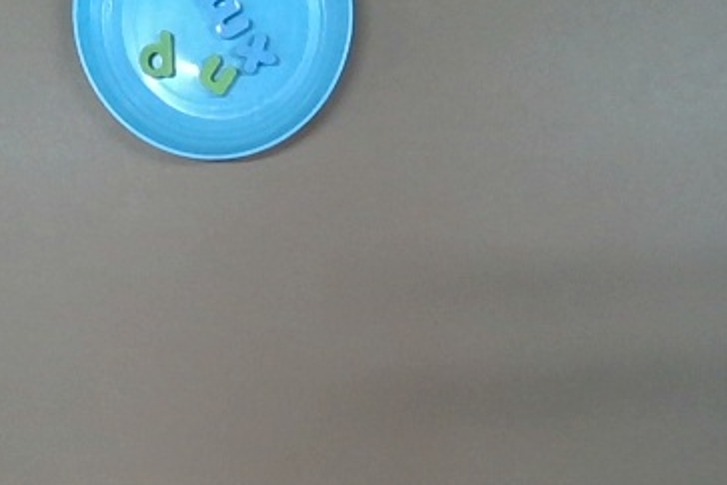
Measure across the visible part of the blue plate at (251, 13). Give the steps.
True size ≈ 19.7 cm
Edge pixels: (75, 13), (351, 13)
Size in pixels = 351 - 75 = 276 px
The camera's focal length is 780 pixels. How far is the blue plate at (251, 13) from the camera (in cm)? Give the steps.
Depth = focal length · true size / size in pixels = 780 · 19.7 / 276 = 55.7 cm
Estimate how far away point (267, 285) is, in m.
0.608
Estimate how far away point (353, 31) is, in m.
0.572
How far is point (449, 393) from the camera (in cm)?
62.2
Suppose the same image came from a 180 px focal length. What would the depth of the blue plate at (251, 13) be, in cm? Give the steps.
Depth = focal length · true size / size in pixels = 180 · 19.7 / 276 = 12.8 cm
